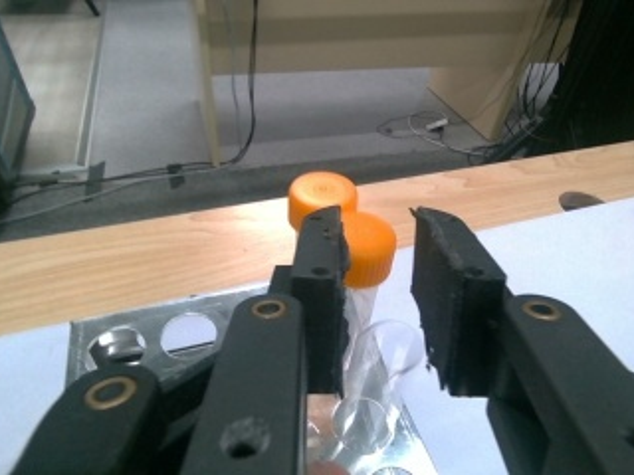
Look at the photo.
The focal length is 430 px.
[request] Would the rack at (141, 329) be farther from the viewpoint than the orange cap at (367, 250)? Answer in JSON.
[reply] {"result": true}
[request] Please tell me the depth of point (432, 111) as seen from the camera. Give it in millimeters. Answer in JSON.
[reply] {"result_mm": 2018}
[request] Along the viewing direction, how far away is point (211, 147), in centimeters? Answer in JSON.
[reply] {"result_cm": 154.2}
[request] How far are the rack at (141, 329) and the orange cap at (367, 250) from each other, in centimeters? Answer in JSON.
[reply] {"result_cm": 9.6}
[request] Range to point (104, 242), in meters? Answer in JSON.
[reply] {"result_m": 0.314}
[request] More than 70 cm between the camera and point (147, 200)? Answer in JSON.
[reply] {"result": true}
